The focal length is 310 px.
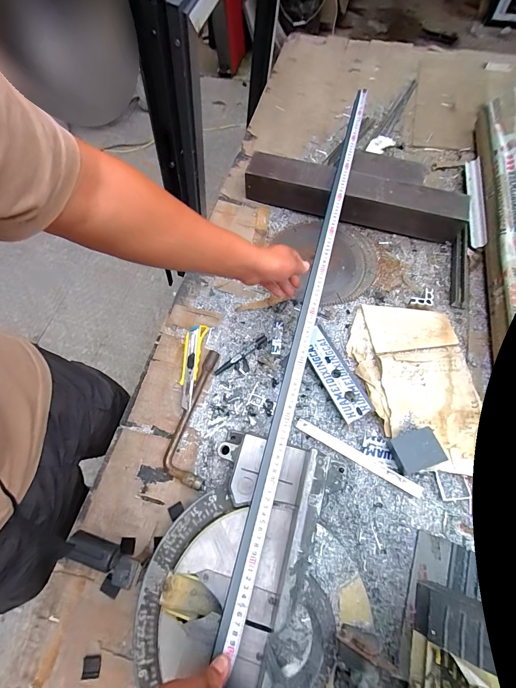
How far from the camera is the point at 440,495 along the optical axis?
1.780ft

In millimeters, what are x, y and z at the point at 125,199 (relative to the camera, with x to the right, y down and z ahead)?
(-146, -160, 344)

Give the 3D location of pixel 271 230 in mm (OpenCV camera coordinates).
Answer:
(35, -291, 797)

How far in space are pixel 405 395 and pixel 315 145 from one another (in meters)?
0.743

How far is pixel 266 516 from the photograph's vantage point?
1.469ft

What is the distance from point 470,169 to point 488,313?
42.8 cm

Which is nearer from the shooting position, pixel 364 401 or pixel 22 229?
pixel 22 229

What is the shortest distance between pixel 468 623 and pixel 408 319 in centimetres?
52.1

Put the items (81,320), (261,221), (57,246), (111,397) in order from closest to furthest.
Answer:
1. (111,397)
2. (261,221)
3. (81,320)
4. (57,246)

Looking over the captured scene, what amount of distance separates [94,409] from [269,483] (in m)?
0.382

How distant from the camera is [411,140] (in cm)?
90.4

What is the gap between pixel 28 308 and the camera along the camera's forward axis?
1.529 meters

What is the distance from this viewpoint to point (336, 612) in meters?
0.423

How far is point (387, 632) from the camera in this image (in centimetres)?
46.5

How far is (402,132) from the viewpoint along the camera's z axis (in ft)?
3.024

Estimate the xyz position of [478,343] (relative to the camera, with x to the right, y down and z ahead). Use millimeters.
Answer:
(471, -1, 667)

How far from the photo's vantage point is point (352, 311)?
724 millimetres

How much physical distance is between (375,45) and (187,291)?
1.095 m

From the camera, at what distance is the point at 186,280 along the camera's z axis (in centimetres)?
72.6

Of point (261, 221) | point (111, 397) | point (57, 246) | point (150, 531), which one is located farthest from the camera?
point (57, 246)

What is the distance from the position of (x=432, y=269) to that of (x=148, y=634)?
34.76 inches

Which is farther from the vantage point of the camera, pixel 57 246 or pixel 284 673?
pixel 57 246

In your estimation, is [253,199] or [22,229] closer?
[22,229]
